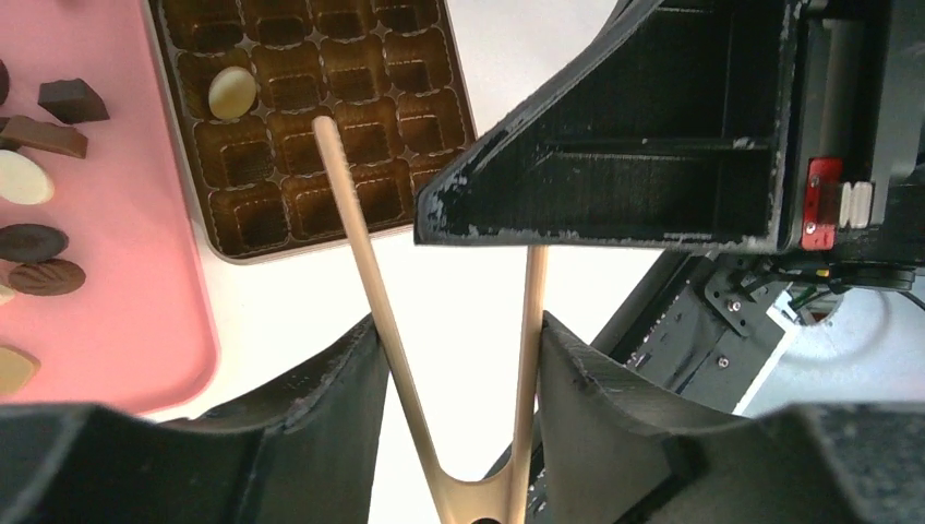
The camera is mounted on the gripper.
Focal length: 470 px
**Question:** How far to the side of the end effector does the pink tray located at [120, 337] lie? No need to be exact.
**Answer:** 232mm left.

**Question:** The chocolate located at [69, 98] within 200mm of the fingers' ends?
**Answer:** Nope.

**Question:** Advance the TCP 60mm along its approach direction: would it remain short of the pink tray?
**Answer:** Yep.

